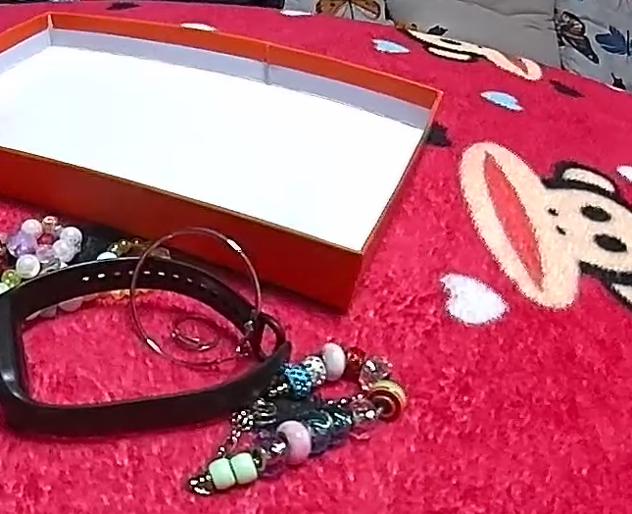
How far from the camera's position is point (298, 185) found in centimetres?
30.5

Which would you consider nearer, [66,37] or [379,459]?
[379,459]

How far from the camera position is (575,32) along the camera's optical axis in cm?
167.1

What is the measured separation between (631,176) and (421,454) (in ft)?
1.012

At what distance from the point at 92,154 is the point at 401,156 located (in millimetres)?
173

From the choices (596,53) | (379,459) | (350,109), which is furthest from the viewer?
(596,53)

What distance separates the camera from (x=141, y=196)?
24.1 centimetres

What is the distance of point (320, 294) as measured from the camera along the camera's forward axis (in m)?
0.241

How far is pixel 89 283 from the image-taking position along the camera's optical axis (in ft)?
0.718

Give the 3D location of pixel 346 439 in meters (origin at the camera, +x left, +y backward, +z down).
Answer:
(-0.011, -0.192, 0.059)

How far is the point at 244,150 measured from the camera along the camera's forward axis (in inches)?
12.88

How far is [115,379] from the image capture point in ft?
0.641

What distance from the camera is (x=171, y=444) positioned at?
7.01 inches

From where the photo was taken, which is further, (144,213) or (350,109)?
(350,109)

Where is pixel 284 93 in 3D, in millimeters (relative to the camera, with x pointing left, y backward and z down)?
(17, -392, -109)

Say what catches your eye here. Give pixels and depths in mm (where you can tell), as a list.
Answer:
- empty orange box (108, 183): 243 mm
- beaded charm bracelet (304, 414)
- black smartwatch (118, 414): 173 mm

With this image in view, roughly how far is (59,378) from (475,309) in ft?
0.566

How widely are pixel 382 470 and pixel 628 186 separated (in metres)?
0.301
